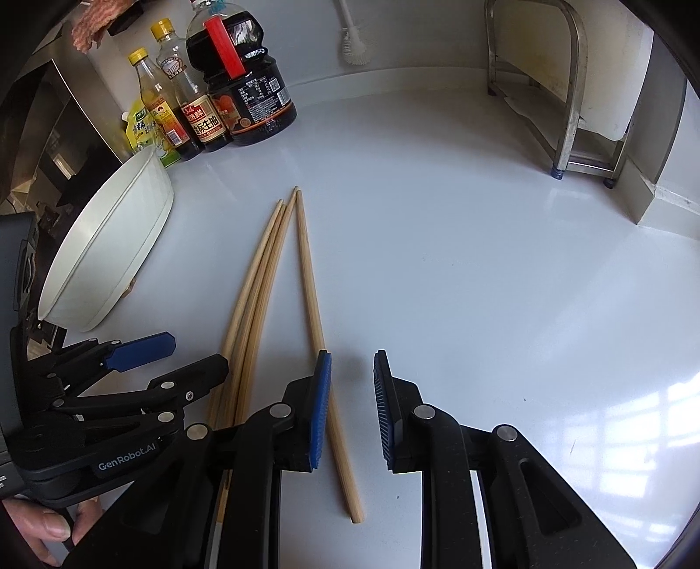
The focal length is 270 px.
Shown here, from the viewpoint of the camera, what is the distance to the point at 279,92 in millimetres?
266

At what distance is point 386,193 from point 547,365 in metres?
0.162

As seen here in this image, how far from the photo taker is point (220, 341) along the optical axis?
0.541 ft

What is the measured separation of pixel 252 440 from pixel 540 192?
0.240 metres

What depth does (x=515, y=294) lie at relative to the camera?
0.135 m

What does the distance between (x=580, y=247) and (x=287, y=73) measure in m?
0.427

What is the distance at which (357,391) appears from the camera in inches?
5.18

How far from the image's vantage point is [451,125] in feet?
0.757

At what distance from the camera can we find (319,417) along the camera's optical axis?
80 millimetres

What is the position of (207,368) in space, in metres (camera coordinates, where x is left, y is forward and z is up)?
(0.079, 0.129, -0.039)

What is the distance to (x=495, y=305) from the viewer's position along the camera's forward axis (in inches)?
5.32

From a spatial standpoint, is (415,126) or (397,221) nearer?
(397,221)

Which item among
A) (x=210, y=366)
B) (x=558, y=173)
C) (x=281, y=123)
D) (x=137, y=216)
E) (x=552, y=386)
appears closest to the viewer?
(x=552, y=386)

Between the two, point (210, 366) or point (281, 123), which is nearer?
point (210, 366)

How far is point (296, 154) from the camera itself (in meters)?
0.258

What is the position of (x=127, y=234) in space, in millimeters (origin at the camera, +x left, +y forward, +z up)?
(225, 196, 64)

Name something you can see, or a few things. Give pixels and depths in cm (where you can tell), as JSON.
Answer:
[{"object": "single chopstick", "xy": [306, 263], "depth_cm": 17.4}, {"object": "bottles", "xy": [228, 101], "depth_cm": 24.3}, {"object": "counter", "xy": [481, 263], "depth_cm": 14.9}, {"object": "tub", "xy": [110, 245]}]

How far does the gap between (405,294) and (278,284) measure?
83 millimetres
